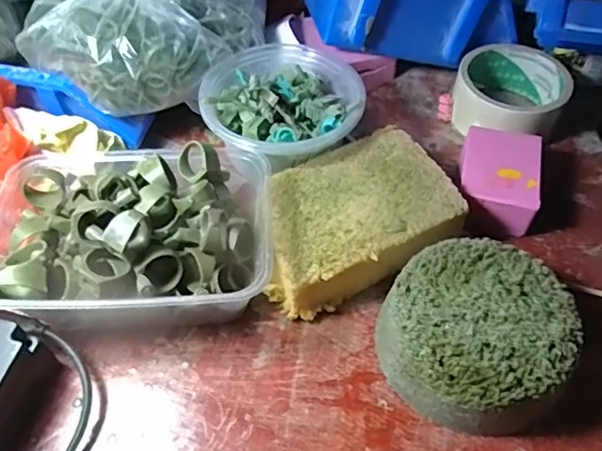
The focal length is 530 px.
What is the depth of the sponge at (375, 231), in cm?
35.4
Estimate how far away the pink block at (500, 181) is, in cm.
37.6
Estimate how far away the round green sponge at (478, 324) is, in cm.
30.5
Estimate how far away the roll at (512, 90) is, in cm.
42.9
